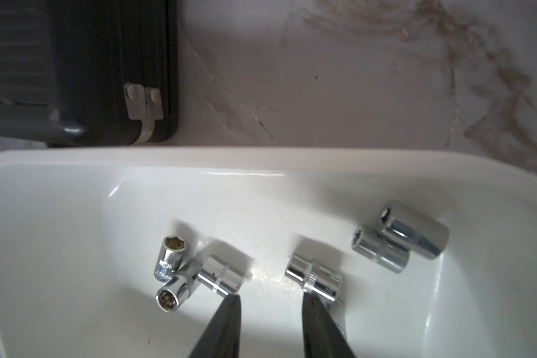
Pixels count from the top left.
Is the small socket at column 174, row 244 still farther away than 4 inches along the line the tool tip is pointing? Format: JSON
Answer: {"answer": false}
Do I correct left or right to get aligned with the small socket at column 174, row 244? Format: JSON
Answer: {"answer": "left"}
